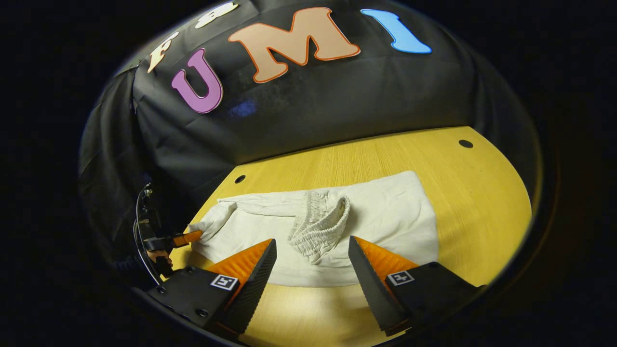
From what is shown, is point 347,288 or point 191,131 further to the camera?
point 191,131

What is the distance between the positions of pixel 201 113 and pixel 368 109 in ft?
2.194

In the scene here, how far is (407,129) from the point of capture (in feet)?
1.542

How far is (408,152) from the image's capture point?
1.282 feet

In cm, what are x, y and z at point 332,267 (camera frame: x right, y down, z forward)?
(3.6, 15.7, 19.9)

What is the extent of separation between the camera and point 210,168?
0.749 m

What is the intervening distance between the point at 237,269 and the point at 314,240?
150 mm

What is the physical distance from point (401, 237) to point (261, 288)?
0.201 meters

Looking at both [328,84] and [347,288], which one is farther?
[328,84]

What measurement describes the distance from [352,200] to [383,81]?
16.97 inches

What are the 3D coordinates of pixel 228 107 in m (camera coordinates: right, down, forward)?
(-0.317, -0.311, 0.484)

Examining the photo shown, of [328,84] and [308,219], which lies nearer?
[308,219]

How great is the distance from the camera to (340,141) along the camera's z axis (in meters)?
0.574

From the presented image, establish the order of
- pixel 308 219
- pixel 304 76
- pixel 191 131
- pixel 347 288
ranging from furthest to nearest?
pixel 191 131, pixel 304 76, pixel 308 219, pixel 347 288

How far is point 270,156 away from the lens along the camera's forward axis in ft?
2.232

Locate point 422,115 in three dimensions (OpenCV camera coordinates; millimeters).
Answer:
(408, -255, 405)

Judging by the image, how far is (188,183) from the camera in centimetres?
82.1

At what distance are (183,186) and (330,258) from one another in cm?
113.8

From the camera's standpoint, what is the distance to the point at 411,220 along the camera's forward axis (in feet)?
0.653

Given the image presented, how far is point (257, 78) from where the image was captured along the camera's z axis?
401 mm

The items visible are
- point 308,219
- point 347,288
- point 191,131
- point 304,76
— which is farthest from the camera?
point 191,131

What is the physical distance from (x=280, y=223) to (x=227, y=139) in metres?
0.512

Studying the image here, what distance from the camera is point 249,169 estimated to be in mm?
693
